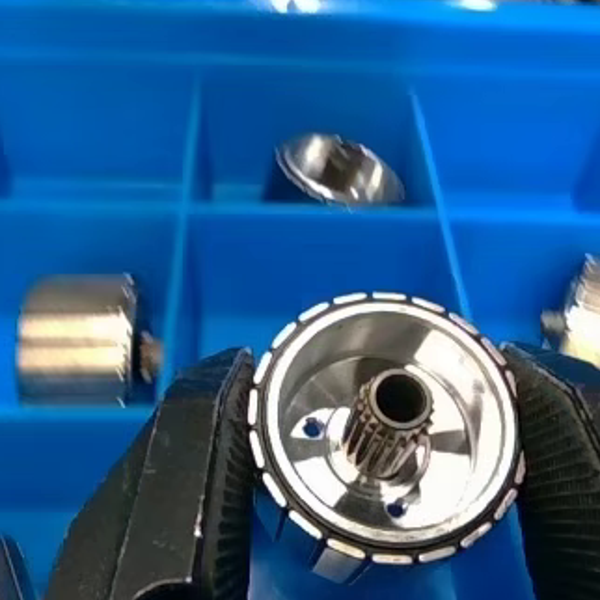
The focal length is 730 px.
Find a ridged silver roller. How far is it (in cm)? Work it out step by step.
Position in the image: (382, 407)
Edge pixels: (365, 294), (400, 565)
Size in pixels = sqrt((400 - 365)**2 + (565 - 294)**2) = 273 px
Physical size ~ 3.5 cm
Depth = focal length * physical size / size in pixels = 730 * 3.5 / 273 = 9.4 cm
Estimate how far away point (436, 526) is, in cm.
8.2
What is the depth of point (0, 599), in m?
0.10
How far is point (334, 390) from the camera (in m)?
0.09
